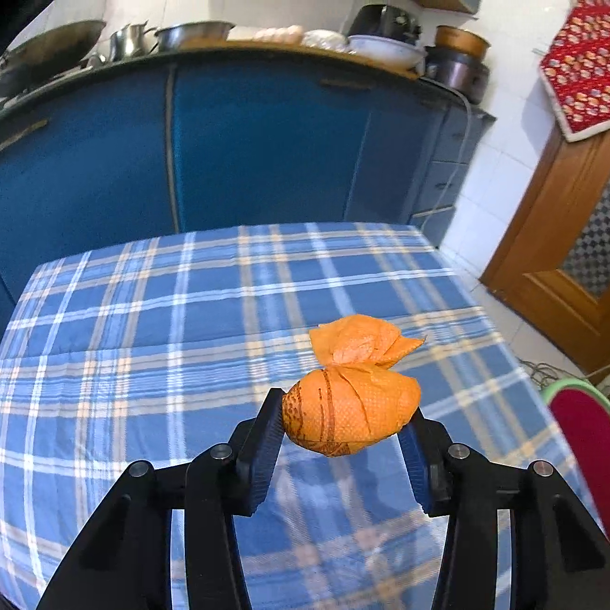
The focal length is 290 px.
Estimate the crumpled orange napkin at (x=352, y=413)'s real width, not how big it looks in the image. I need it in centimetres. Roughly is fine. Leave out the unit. 4
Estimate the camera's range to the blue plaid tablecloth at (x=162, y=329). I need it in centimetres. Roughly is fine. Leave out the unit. 21
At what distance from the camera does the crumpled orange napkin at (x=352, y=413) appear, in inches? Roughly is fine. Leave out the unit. 4
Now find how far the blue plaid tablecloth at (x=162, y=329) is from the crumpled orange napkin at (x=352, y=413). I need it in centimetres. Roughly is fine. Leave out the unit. 20
